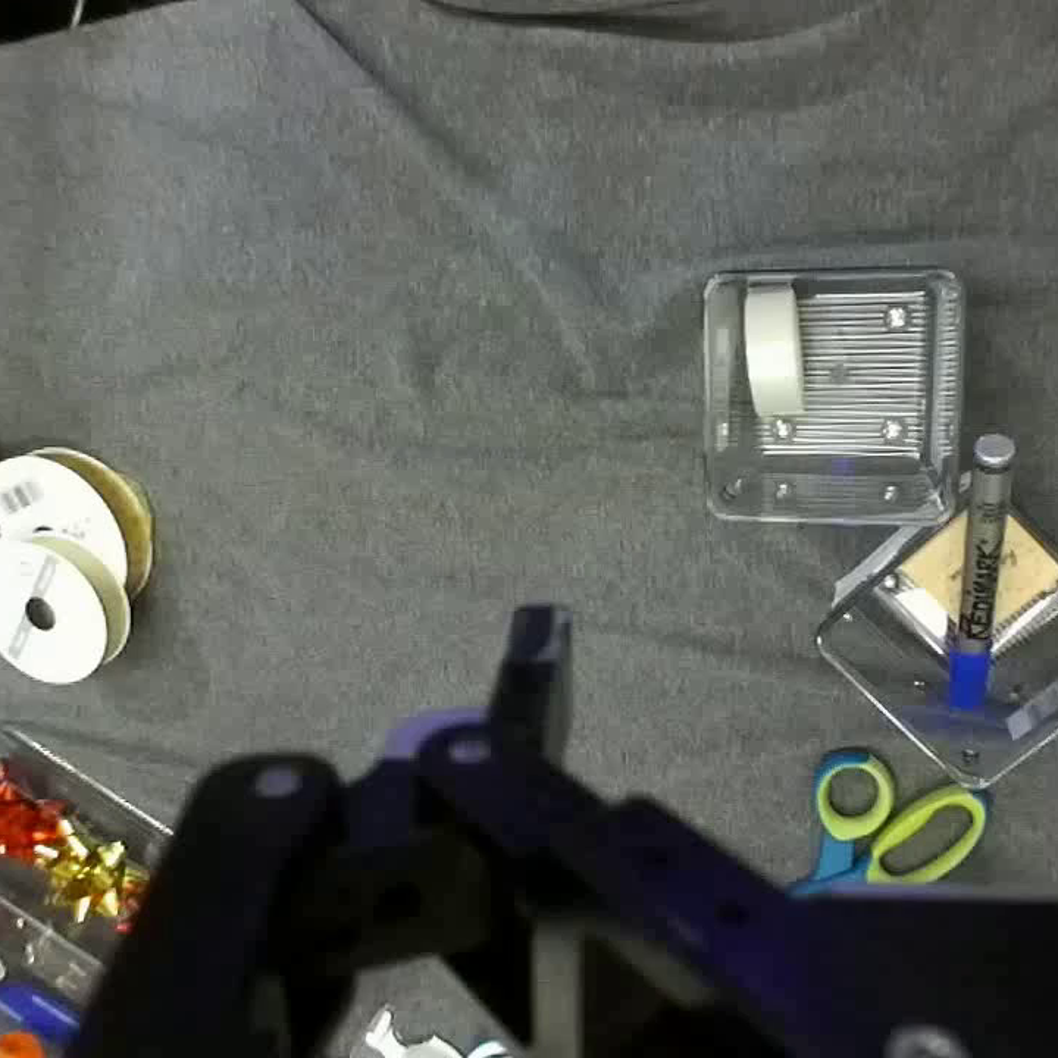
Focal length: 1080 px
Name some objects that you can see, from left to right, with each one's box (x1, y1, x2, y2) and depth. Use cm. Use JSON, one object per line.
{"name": "white tape roll", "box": [31, 447, 154, 598], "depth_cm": 59.8}
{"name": "clear plastic tray", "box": [702, 269, 965, 525], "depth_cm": 50.9}
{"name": "white tape roll", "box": [742, 285, 804, 417], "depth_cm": 47.2}
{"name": "scissors", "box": [792, 748, 989, 895], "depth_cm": 57.5}
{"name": "blue marker", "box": [949, 433, 1015, 711], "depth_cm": 50.1}

